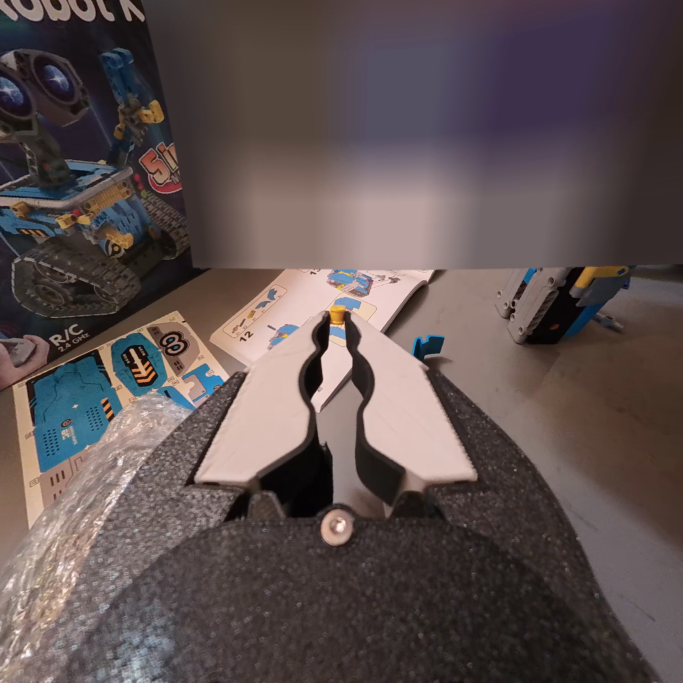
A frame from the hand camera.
(1) ok so the small yellow peg @ [337, 314] and the spot at pixel [89, 405], which one is further away from the camera in this shot
Solution: The spot at pixel [89, 405]
(2) How much distance separates the camera from the open instruction booklet @ [295, 310]? Give it in cm.
Solution: About 27 cm
(3) what's the real distance the kit box @ [81, 185] to the open instruction booklet @ [295, 310]
Give it in cm.
Solution: About 18 cm
(4) which is deeper the spot at pixel [412, 645] or the kit box @ [81, 185]
Solution: The kit box @ [81, 185]
(5) How far off is the sticker sheet @ [111, 384] from whoever took this picture? Give it in cm.
Solution: About 23 cm
